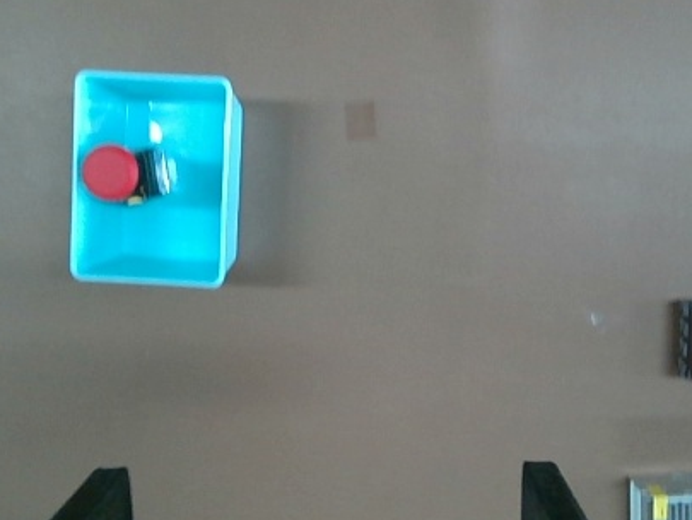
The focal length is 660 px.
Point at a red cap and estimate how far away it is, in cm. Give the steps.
Location: (111, 166)
Edge pixels: (82, 172), (139, 172)
Apparent size = 139 - 82 = 57 px
True size ≈ 3.8 cm
Distance from the camera = focal length · true size / apparent size = 660 · 3.8 / 57 = 44.0 cm
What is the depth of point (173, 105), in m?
0.523
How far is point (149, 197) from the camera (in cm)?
49.4
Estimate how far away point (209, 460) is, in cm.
54.2
